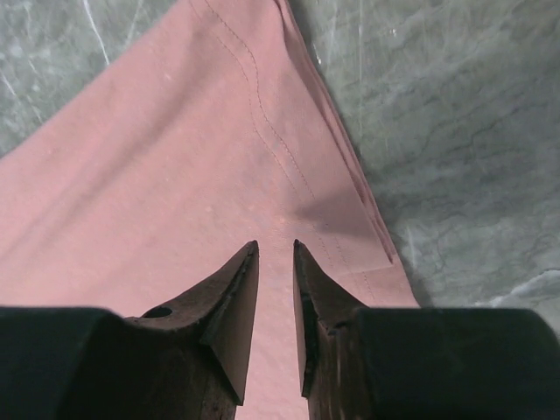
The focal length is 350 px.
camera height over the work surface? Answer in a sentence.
It's 0.145 m up.
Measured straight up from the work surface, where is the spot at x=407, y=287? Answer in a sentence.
It's 0.000 m up.
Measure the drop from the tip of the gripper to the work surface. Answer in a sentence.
The drop is 0.028 m.
